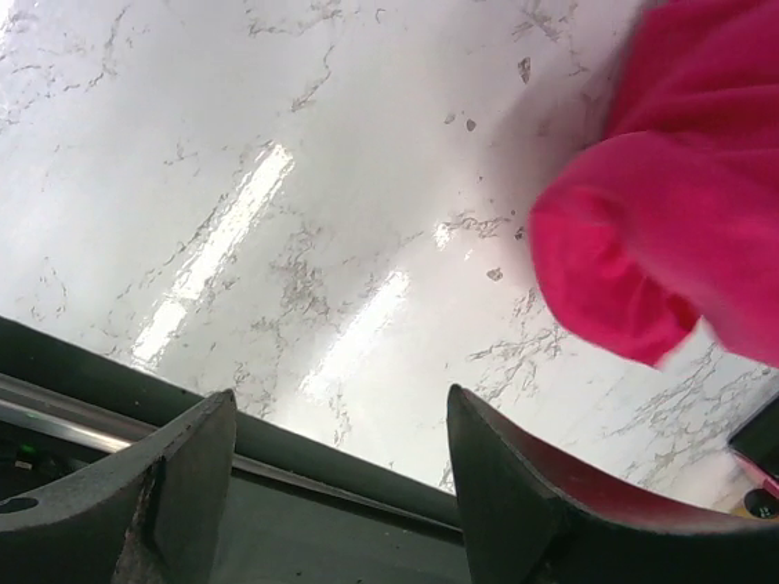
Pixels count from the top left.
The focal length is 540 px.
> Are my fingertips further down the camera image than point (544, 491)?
no
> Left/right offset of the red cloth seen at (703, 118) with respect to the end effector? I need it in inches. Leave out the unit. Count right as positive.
5.8
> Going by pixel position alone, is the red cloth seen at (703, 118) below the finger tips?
no
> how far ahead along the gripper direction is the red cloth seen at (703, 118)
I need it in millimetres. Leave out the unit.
123
